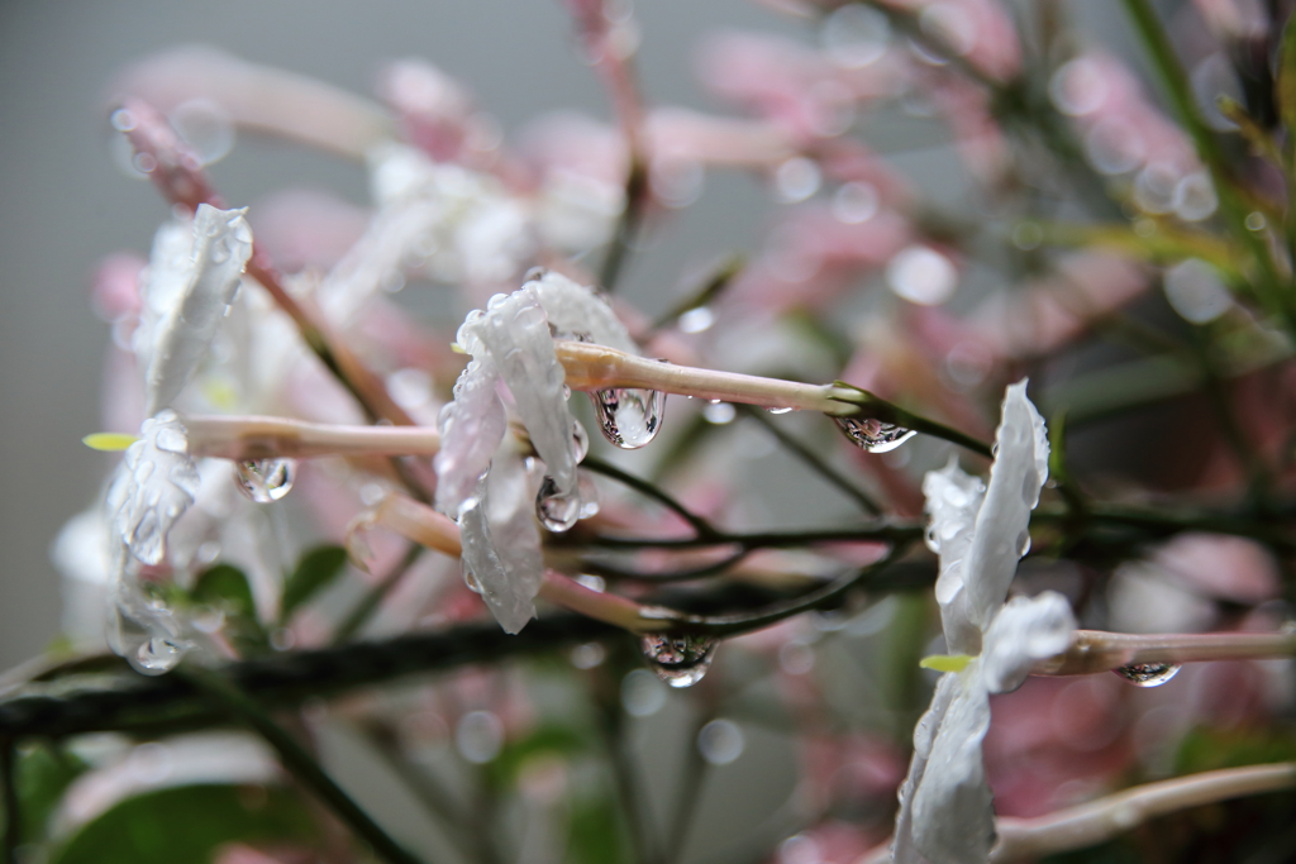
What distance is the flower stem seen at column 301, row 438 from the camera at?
Around 7.3 cm.
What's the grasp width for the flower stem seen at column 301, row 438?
Roughly 0.2 cm.
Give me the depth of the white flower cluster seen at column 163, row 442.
6.7 cm.
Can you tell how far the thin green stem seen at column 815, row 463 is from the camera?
Roughly 9.0 cm.
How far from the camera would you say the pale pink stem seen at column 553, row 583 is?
Around 7.2 cm.
